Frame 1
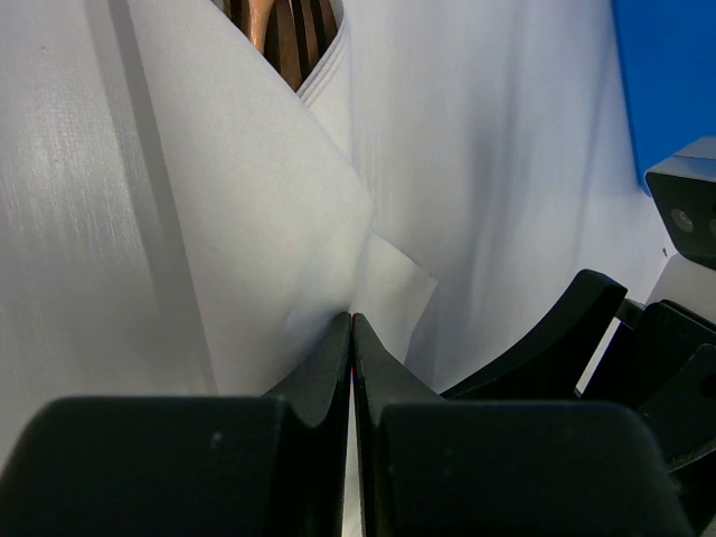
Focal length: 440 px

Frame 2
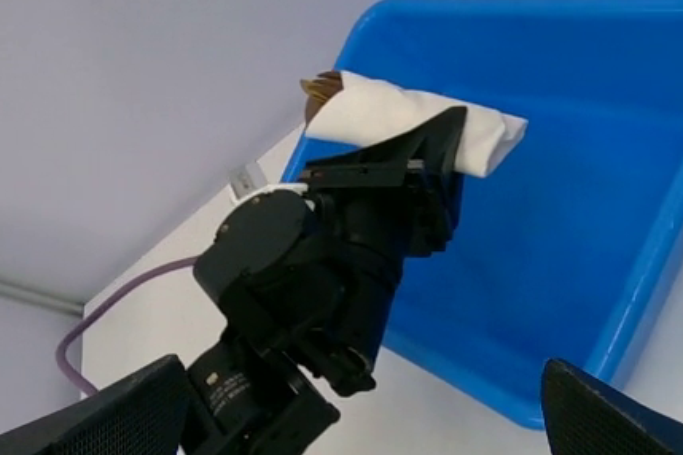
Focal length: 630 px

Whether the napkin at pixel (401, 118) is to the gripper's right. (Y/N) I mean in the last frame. Y.
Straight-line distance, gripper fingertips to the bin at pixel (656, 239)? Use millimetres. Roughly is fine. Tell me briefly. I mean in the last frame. Distance from the fingertips to the bin at pixel (656, 239): 292mm.
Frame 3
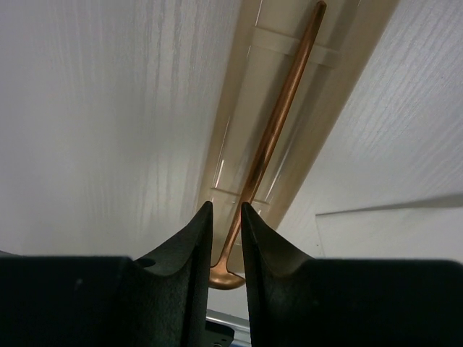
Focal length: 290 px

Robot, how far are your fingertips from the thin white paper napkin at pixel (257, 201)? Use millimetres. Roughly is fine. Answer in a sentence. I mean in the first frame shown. Measured at the fingertips, my distance to the thin white paper napkin at pixel (257, 201) is 53mm.
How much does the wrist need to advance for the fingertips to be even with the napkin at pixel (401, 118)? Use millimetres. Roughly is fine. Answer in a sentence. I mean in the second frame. Looking down the gripper's axis, the fingertips are behind the napkin at pixel (401, 118) by 315mm.
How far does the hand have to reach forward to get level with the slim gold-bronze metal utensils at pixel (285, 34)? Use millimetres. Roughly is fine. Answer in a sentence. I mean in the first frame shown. The remaining forward travel before the fingers are even with the slim gold-bronze metal utensils at pixel (285, 34) is 41mm.
